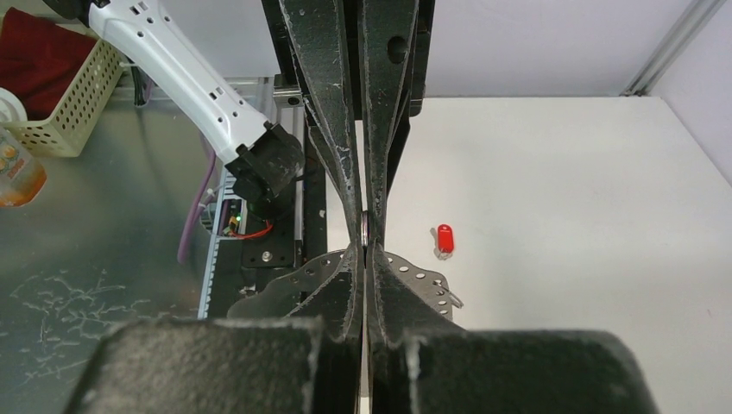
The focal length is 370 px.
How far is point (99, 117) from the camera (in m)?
0.648
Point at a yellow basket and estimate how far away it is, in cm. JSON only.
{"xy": [54, 137], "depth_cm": 55.3}
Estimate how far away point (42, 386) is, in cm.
41.5
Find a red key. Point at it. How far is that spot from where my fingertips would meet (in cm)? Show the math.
Where the fingertips would meet: pixel (365, 249), depth ≈ 14.9 cm
Red key: pixel (445, 243), depth ≈ 53.8 cm
Ahead = object depth - fingertip depth = 53.8 - 14.9 = 38.9 cm
Right of the fingertips ≈ 11.2 cm
Down from the fingertips ≈ 3.6 cm
Total distance = sqrt(ahead^2 + right^2 + down^2) = sqrt(38.9^2 + 11.2^2 + 3.6^2) = 40.6 cm
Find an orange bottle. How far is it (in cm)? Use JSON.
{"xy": [22, 168], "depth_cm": 51.8}
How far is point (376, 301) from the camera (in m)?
0.088
